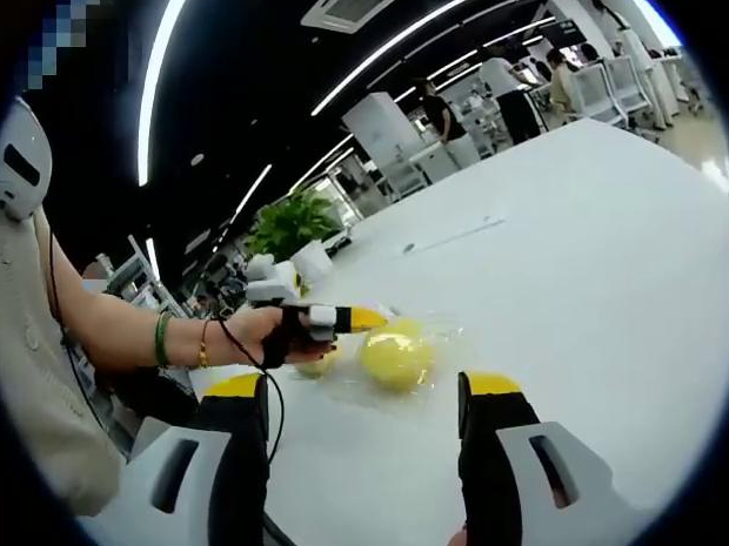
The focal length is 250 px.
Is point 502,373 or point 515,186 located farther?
point 515,186

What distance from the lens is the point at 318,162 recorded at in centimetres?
523.1

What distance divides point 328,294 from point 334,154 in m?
5.290

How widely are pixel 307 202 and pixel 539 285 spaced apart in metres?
0.813

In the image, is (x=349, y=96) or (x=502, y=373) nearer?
(x=502, y=373)

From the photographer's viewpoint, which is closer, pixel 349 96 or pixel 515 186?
pixel 515 186

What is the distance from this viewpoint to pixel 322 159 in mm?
5200

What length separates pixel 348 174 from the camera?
17.178 ft

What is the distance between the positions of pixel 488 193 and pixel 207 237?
593.0 cm

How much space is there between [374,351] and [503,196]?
46.1 centimetres

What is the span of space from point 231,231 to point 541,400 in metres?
6.461

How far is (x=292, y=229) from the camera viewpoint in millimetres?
845

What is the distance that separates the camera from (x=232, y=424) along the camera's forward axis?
65 millimetres

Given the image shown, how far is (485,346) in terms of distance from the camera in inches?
9.29

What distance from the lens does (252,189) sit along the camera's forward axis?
16.278ft

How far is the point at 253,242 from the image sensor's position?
0.882 meters

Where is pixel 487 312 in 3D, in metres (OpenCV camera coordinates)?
(0.149, 0.049, 0.272)

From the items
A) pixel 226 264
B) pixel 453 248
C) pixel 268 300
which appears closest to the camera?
pixel 268 300

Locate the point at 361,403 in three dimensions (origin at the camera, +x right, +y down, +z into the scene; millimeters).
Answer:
(-3, 164, 281)

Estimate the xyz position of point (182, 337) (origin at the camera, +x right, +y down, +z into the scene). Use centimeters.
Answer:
(-22.0, 8.0, 23.6)

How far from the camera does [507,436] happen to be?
5.5cm

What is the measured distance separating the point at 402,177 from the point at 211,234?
4.360m

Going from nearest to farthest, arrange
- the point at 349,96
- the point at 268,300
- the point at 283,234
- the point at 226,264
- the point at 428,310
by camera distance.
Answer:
the point at 268,300 → the point at 428,310 → the point at 283,234 → the point at 349,96 → the point at 226,264
